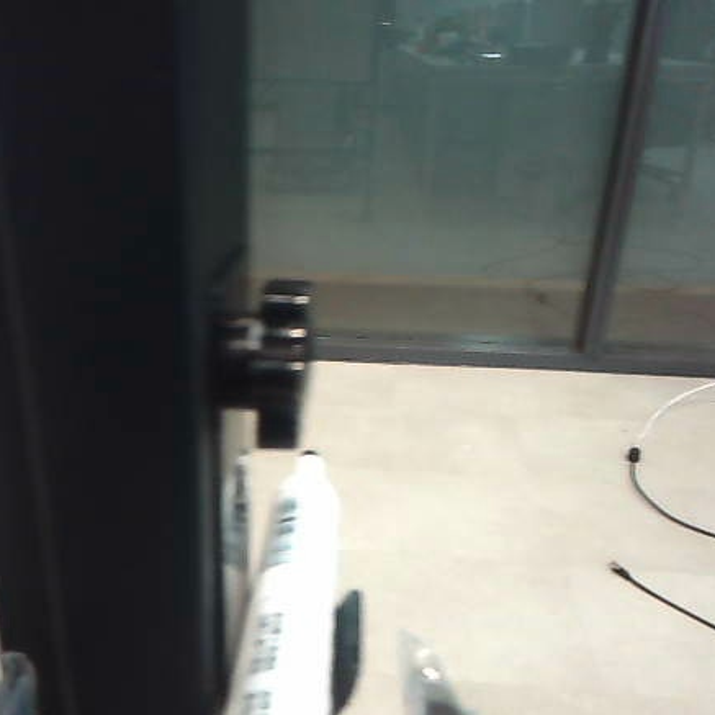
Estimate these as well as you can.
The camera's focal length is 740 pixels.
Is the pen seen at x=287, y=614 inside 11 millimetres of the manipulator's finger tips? No
